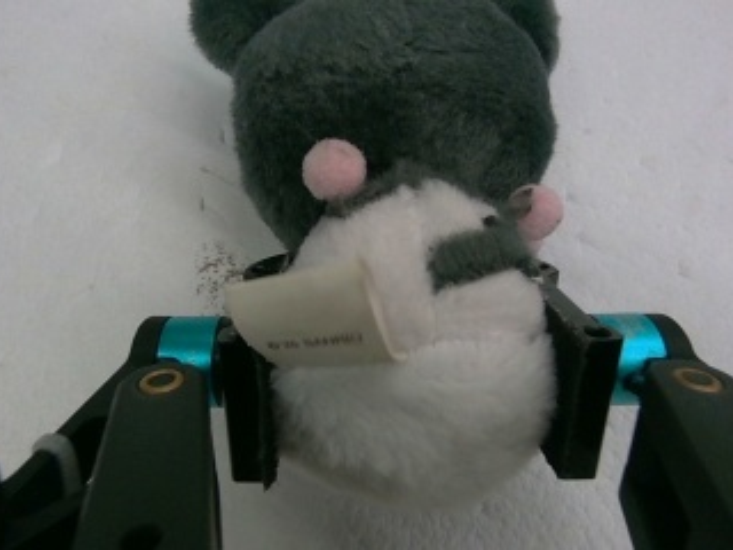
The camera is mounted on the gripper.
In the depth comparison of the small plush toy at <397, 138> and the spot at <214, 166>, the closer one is the small plush toy at <397, 138>.
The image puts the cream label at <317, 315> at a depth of 6 centimetres.
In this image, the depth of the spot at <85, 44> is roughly 15 centimetres.
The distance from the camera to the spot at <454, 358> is 7 centimetres.
